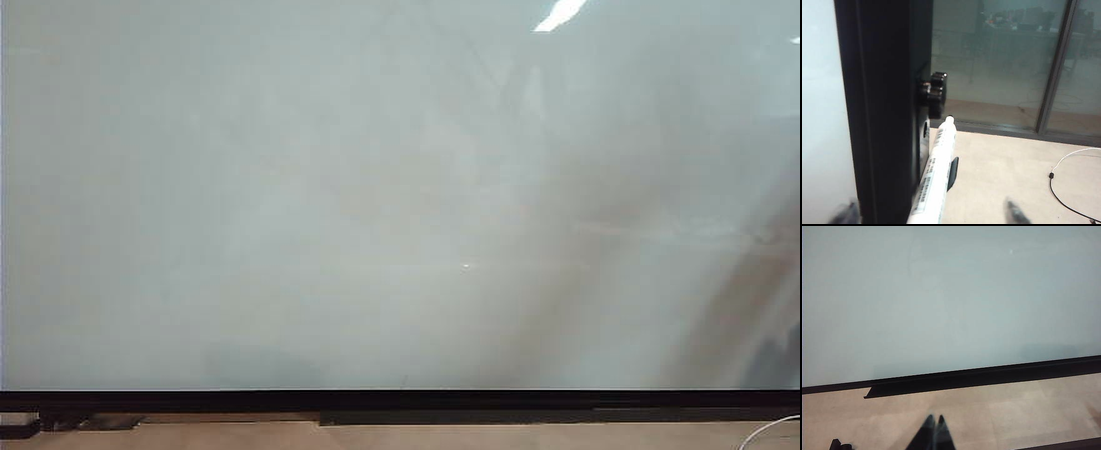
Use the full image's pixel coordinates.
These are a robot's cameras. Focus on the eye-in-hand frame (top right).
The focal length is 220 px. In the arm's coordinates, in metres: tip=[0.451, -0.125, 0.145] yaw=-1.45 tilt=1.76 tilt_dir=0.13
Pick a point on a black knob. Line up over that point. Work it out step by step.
Black knob: at (932, 94)
Going straight down, the gripper lands at: (931, 211)
Gap right in the picture ≈ -0.004 m
Gap up in the picture ≈ 0.017 m
Picture right, in the arm's axes = (cos(yaw), sin(yaw)) = (cos(-1.45), sin(-1.45)) = (0.121, -0.993)
Picture up, in the arm's axes = (-sin(yaw), cos(yaw)) = (0.993, 0.121)
Move = gap right × picture right + gap up × picture up = -0.004 × (0.121, -0.993) + 0.017 × (0.993, 0.121) = (0.016, 0.006) m
Target = tip + move = (0.451, -0.125) + (0.016, 0.006) = (0.467, -0.119) m
Distance to move = √(0.016² + 0.006²) = 0.017 m
Lined up before the move (within 0.02 m)? 0.017 < 0.02, so yes
